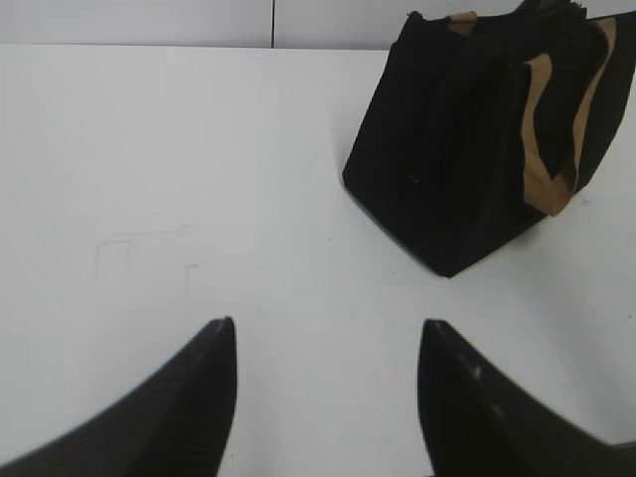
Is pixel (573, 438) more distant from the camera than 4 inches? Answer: nope
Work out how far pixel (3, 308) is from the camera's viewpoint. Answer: The depth of pixel (3, 308) is 15.7 inches.
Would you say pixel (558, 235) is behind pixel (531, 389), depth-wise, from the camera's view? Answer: yep
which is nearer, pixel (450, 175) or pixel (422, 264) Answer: From the camera's viewpoint, the closer of pixel (450, 175) and pixel (422, 264) is pixel (450, 175).
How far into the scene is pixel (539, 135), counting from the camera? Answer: Along the camera's viewing axis, pixel (539, 135) is 14.0 inches out.
